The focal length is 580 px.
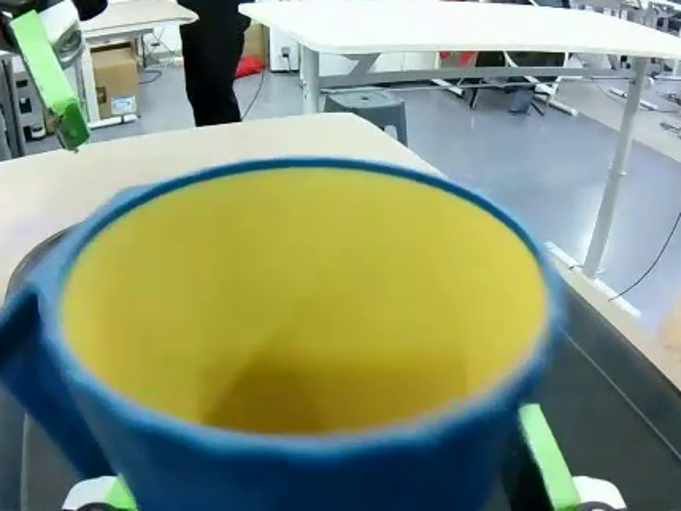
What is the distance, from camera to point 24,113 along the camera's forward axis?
2.685 metres

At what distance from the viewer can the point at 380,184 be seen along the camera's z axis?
111 millimetres

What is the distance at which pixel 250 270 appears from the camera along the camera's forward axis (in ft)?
0.380

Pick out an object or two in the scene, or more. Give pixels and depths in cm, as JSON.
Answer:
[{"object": "mug", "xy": [299, 384], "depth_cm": 13.1}]

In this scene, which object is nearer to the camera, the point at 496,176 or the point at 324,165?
the point at 324,165

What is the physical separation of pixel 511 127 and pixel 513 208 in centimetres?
110.5

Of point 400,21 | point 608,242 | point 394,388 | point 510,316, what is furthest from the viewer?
point 608,242

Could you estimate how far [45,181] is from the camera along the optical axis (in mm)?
392

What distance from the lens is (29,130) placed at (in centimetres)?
276.0

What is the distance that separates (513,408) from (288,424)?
81 mm

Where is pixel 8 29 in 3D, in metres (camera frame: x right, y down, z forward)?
(-0.098, -0.067, 0.141)

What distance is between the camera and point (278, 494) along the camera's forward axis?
0.059 metres

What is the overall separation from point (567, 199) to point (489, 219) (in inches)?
99.84

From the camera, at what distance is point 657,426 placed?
205mm

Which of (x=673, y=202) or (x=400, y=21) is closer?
(x=400, y=21)

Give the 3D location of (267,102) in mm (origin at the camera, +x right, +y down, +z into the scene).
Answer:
(-435, -911, 3309)

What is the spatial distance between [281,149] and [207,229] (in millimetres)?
349

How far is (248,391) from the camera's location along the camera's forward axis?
0.126 meters
